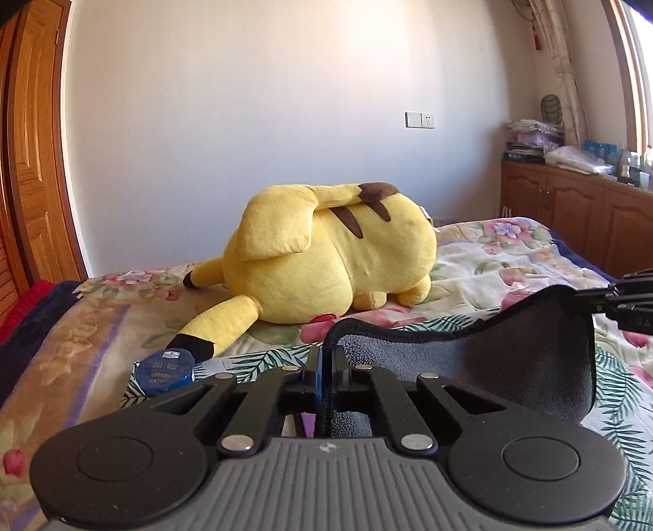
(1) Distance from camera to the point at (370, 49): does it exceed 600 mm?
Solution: yes
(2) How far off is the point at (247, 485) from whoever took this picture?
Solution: 46 mm
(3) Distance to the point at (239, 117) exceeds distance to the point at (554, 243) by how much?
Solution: 482 mm
